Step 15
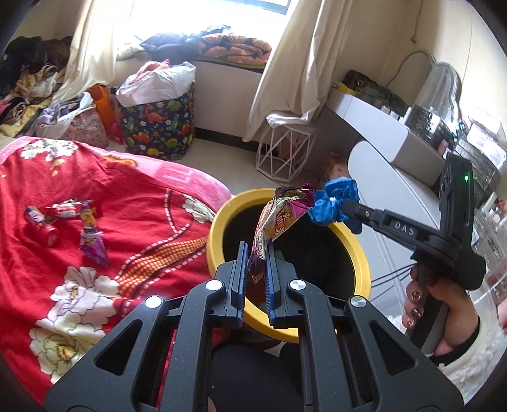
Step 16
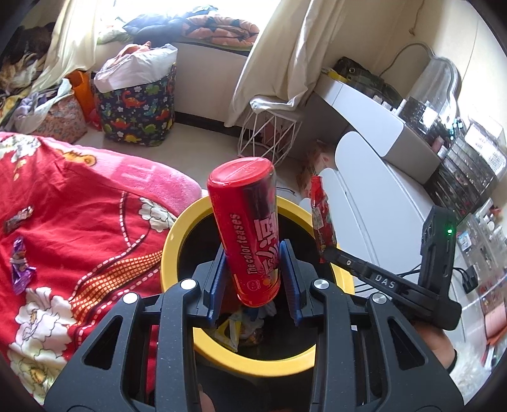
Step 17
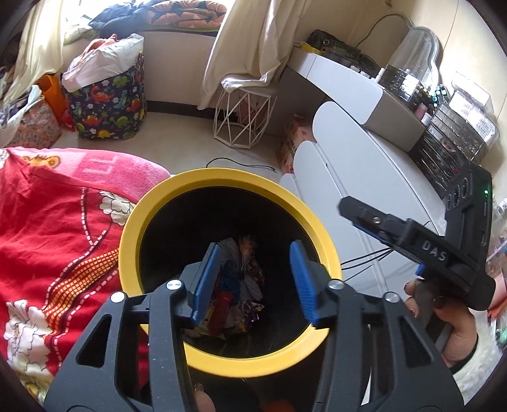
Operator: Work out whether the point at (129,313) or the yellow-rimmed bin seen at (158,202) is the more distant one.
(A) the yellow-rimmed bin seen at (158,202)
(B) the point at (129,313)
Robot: (A) the yellow-rimmed bin seen at (158,202)
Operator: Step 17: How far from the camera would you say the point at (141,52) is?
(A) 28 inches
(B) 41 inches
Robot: (A) 28 inches
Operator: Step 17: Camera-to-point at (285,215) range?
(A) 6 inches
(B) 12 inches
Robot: (B) 12 inches
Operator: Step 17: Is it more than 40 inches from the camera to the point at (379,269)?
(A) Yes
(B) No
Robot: (B) No
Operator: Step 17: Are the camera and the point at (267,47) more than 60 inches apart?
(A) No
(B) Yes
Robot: (A) No
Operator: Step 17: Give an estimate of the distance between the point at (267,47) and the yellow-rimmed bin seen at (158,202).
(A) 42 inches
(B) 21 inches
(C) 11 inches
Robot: (A) 42 inches
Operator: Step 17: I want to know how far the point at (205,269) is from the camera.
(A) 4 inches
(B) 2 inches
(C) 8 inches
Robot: (A) 4 inches
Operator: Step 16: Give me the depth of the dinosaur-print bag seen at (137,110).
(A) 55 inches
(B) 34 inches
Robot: (B) 34 inches
